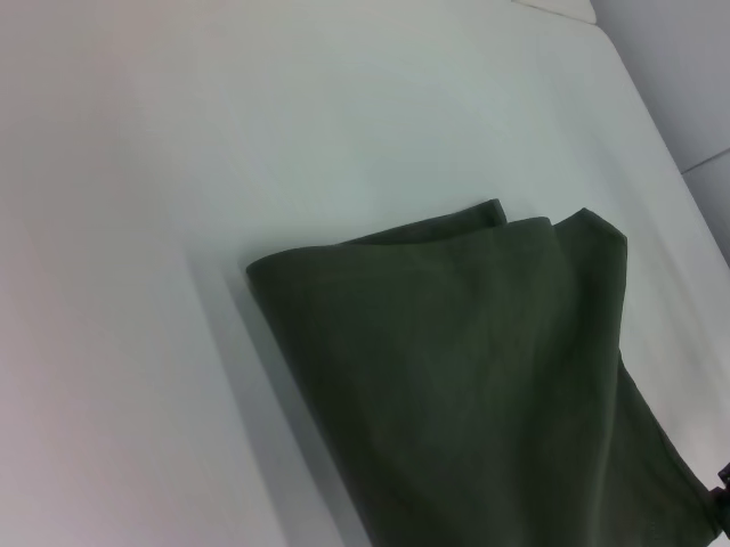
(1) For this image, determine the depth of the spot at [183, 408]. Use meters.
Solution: Close to 0.267 m.
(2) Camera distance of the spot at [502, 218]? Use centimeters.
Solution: Roughly 47.1 cm.
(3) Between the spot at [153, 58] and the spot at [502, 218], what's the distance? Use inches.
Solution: Just about 9.8 in.
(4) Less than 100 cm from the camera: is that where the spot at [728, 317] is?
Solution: Yes.
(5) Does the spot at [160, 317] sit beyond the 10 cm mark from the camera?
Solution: Yes.
